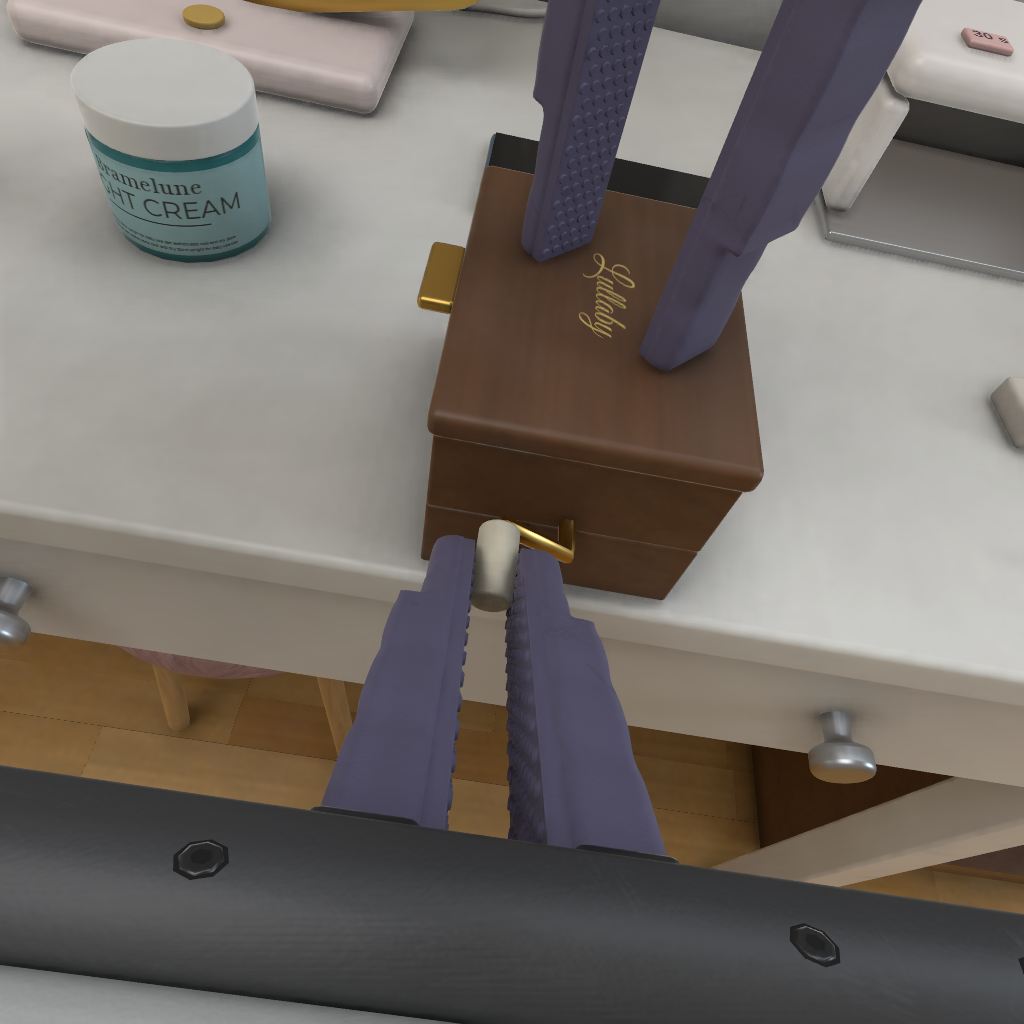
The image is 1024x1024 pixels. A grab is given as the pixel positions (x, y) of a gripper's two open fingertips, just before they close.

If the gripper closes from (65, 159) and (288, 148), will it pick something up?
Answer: Yes

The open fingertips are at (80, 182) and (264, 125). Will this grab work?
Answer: Yes

